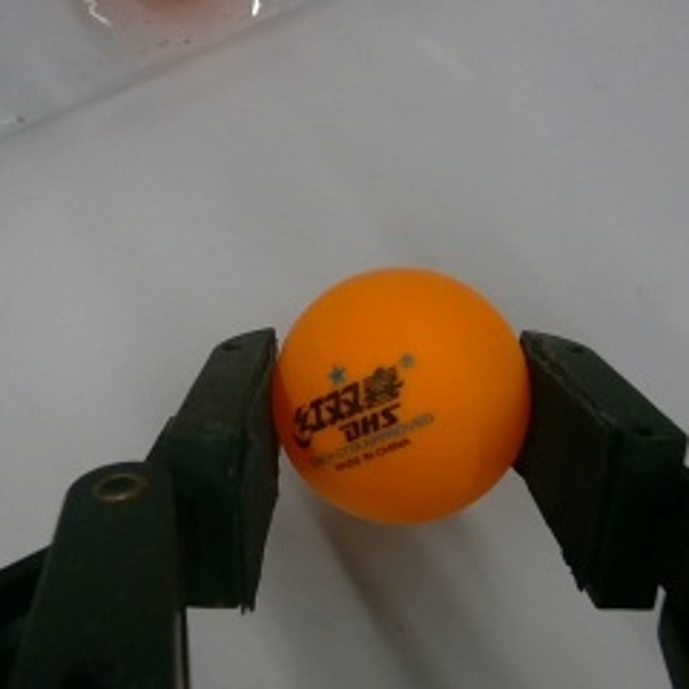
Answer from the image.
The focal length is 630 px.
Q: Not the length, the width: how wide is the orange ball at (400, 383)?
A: About 3.2cm.
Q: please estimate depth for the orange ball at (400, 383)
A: About 6.9cm.
